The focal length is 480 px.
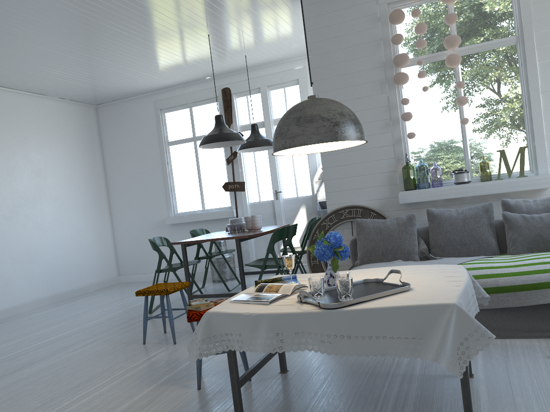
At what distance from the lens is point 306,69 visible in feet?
26.5

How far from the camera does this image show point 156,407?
324 centimetres

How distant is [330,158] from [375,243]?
51.0 inches

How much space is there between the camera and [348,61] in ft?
18.0

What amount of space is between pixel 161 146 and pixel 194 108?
0.99 metres

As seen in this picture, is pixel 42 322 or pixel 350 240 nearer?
pixel 350 240

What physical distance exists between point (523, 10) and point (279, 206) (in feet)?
15.6

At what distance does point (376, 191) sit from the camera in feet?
17.9

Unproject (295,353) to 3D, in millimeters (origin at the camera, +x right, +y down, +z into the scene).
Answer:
(169, 1169, 3997)

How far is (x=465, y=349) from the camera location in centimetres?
234

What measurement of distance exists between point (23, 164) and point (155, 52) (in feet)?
10.1

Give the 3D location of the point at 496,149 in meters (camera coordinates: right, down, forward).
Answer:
(2.34, -0.69, 5.05)

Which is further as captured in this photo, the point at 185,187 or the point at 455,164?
the point at 185,187

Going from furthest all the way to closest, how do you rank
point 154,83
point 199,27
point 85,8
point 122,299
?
point 154,83 → point 122,299 → point 199,27 → point 85,8

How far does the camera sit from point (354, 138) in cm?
275

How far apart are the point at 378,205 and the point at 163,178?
16.8ft

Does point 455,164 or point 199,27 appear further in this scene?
point 199,27

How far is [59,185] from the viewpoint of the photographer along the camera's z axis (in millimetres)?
8656

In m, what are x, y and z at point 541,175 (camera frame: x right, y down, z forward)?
(2.64, -0.39, 4.72)

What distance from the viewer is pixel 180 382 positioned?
3652 millimetres

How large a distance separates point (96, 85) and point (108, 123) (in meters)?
1.46

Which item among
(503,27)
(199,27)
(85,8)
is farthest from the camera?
(199,27)

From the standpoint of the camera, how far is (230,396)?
10.7 feet
